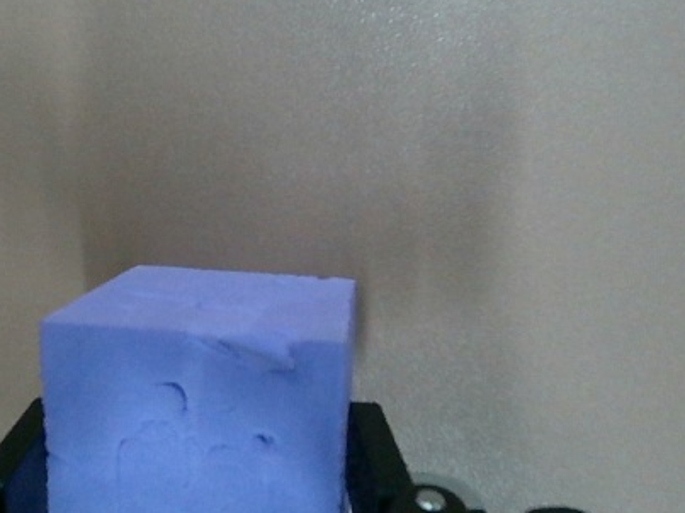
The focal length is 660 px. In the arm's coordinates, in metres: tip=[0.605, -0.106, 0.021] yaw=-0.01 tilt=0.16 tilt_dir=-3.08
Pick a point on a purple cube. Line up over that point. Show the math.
Purple cube: at (198, 440)
Going straight down, the gripper lands at: (207, 449)
Gap right in the picture ~ 0.006 m
Gap up in the picture ~ 0.017 m
Picture right, in the arm's axes = (cos(yaw), sin(yaw)) = (cos(-0.01), sin(-0.01)) = (1.000, -0.010)
Picture up, in the arm's axes = (-sin(yaw), cos(yaw)) = (0.010, 1.000)
Move = gap right * picture right + gap up * picture up = 0.006 * (1.000, -0.010) + 0.017 * (0.010, 1.000) = (0.006, 0.017) m
Goal = tip + move = (0.605, -0.106) + (0.006, 0.017) = (0.611, -0.089) m
Distance to move = sqrt(0.006**2 + 0.017**2) = 0.018 m
Lined up before the move (within 0.02 m)? 0.018 < 0.02, so yes
